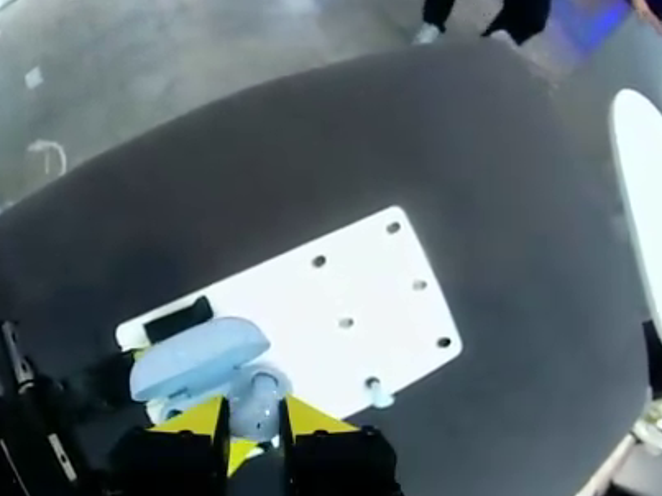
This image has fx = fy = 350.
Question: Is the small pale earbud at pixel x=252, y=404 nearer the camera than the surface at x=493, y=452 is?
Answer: yes

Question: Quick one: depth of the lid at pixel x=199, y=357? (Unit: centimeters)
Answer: 9.4 centimeters

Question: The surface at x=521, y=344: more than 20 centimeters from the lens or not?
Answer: yes

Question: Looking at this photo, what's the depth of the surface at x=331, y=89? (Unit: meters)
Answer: 0.369 meters

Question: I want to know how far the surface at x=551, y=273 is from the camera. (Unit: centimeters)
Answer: 37.0 centimeters

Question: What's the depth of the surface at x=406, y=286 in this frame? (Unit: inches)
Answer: 12.7 inches

